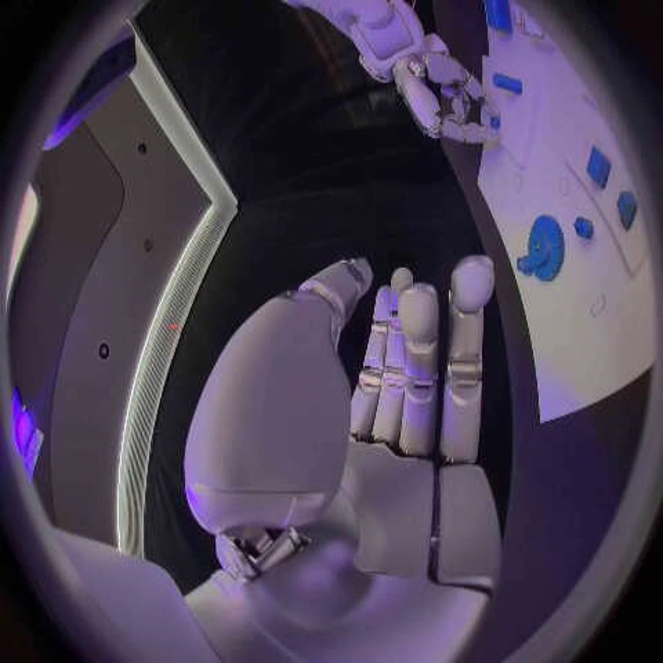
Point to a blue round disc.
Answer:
(540, 247)

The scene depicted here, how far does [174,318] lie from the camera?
1101 mm

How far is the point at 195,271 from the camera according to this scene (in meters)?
1.222

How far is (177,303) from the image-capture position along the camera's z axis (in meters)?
1.121

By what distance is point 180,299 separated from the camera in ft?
3.731

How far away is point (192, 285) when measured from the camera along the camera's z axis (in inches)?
47.60

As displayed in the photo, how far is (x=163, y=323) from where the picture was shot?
103.5cm
